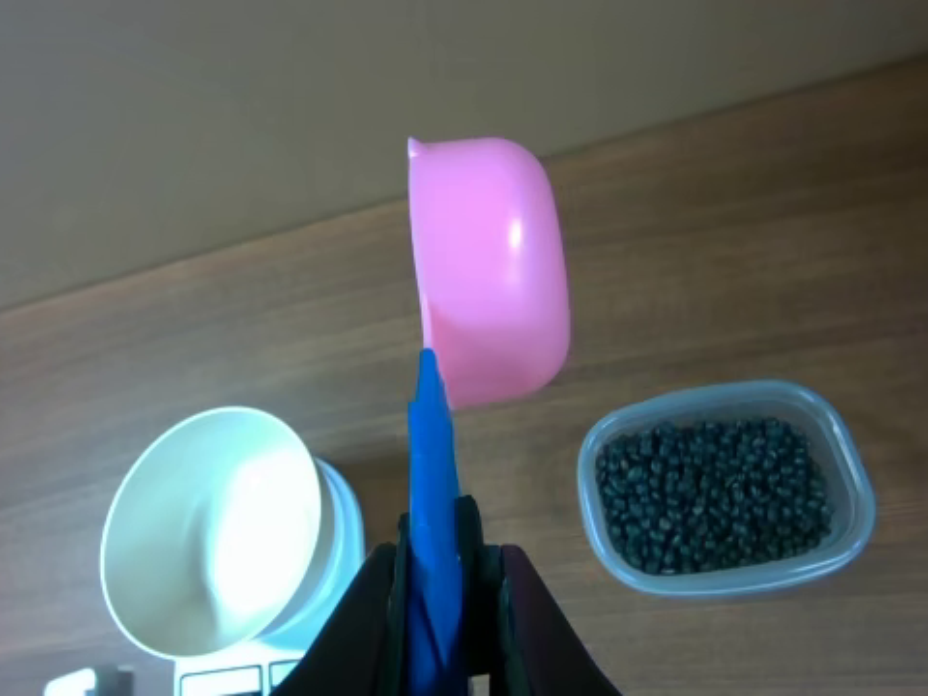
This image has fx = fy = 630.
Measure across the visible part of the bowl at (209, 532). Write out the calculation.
Actual size: about 16.8 cm
Edges: (162, 655), (260, 409)
Apparent size = sqrt((260 - 162)^2 + (655 - 409)^2) = 265 px
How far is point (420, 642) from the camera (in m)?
0.075
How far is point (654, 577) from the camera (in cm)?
36.0
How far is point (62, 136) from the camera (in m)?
0.528
